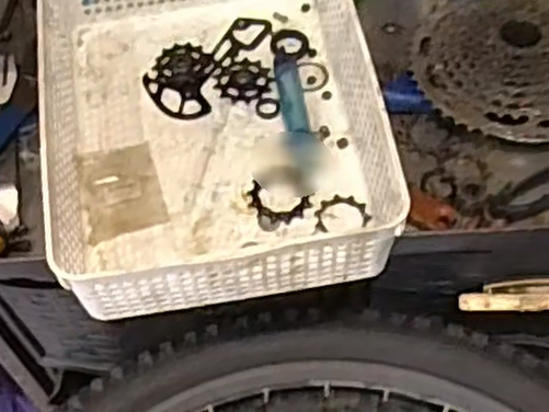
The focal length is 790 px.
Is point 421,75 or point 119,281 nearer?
point 119,281

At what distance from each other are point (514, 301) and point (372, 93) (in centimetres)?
25.1

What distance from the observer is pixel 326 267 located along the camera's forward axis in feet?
1.811

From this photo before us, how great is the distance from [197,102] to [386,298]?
26.2 cm

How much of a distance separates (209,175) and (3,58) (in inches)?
9.96

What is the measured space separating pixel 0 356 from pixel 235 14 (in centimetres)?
43.4

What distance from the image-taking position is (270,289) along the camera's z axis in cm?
56.7

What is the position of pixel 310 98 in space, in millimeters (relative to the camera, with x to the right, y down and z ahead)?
(30, -91, 684)

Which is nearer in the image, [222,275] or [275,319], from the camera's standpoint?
[222,275]

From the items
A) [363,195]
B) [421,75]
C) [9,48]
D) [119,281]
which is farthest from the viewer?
[9,48]

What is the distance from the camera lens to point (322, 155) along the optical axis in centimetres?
64.8

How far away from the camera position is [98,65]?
2.333 feet

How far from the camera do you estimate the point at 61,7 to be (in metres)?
0.703

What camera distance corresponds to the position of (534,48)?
0.666 meters

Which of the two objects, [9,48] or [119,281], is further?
[9,48]

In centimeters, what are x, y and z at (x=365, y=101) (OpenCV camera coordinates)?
(6.9, -7.9, 60.8)

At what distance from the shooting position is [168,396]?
2.303 ft

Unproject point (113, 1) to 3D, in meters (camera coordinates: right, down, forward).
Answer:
(-0.147, -0.185, 0.730)

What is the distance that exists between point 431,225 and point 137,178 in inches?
9.38

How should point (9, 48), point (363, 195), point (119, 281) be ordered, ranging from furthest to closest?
1. point (9, 48)
2. point (363, 195)
3. point (119, 281)

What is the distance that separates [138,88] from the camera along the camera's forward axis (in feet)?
2.280

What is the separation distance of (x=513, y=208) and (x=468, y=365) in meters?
0.148

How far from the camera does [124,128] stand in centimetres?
67.3
